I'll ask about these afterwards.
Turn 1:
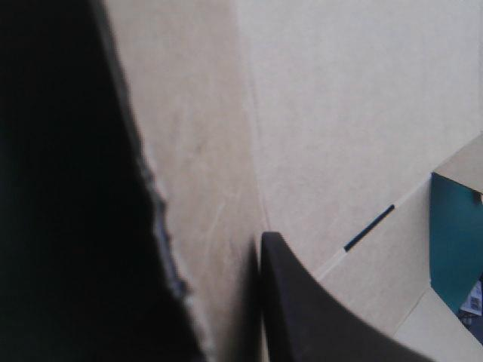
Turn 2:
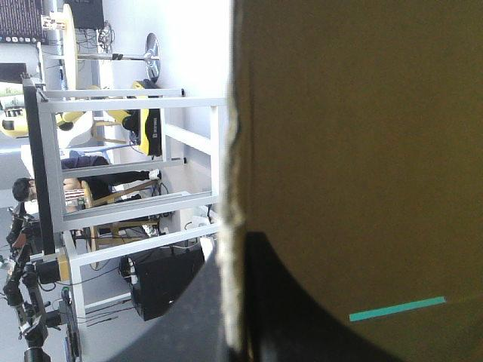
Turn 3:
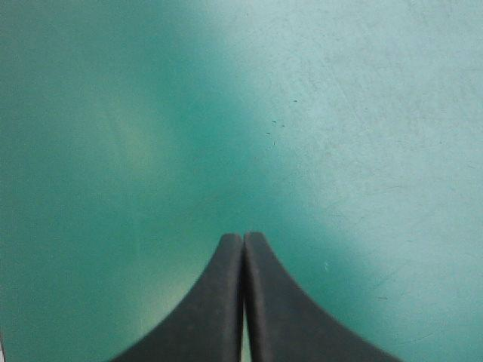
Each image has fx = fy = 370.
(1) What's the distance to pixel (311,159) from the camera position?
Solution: 362 mm
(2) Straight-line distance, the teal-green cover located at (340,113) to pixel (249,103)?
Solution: 93 mm
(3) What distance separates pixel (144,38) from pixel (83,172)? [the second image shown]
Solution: 1294 mm
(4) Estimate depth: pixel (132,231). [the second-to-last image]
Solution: 3609 mm
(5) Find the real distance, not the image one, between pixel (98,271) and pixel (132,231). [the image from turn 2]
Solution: 1146 mm
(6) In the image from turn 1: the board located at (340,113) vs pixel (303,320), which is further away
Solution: the board located at (340,113)
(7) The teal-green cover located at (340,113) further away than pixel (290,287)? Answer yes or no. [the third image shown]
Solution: yes
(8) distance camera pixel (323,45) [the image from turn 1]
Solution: 179 mm
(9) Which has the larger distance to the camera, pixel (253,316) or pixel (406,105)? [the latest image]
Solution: pixel (406,105)
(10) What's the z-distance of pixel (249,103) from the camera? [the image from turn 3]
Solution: 393 mm
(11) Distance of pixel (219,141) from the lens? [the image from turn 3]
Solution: 393 mm
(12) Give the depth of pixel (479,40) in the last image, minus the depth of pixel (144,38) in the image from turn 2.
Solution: -2940 mm
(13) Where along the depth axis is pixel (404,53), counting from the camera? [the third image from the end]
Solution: 236 mm
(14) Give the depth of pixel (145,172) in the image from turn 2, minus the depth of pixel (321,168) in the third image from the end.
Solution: 3321 mm
